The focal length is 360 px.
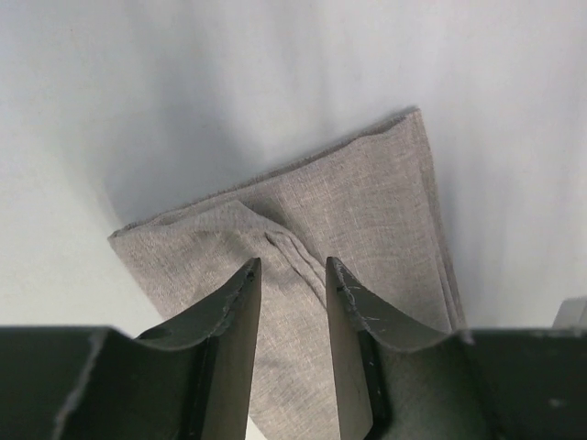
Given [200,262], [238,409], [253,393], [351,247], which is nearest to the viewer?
[238,409]

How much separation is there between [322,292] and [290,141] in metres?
0.092

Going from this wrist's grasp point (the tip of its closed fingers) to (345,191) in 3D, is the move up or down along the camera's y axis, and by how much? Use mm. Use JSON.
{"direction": "up", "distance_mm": 33}

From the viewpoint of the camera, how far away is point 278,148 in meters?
0.190

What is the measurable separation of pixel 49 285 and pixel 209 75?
0.149 meters

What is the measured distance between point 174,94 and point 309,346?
16.7 centimetres

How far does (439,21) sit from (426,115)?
45 millimetres

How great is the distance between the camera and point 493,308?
0.830 ft

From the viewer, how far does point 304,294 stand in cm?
21.5

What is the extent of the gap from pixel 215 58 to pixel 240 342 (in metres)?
0.133

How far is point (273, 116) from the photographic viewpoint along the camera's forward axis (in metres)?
0.183

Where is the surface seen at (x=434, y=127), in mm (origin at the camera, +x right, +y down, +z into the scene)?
(76, -50, 196)

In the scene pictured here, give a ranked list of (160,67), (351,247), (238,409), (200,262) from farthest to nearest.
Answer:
(351,247)
(200,262)
(160,67)
(238,409)

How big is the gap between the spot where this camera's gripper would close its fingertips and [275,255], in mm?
51

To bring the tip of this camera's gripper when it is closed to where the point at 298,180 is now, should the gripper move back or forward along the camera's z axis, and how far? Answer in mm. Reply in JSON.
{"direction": "forward", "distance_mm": 37}

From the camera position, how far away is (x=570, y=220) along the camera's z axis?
0.759ft

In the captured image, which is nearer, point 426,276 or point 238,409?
point 238,409

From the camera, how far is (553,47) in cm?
18.7

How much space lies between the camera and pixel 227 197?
0.627 feet

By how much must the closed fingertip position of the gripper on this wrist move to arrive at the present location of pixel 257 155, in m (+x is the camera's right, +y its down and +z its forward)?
(-0.018, -0.052, 0.040)

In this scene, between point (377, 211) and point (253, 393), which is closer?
point (377, 211)

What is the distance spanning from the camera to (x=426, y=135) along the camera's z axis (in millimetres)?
195

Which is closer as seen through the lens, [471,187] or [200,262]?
[200,262]

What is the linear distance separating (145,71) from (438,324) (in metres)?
0.221

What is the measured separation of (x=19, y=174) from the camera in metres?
0.179

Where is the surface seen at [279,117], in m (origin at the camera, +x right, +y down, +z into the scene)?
(-0.008, -0.052, 0.184)

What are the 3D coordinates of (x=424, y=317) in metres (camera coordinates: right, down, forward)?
(0.082, 0.062, 0.227)
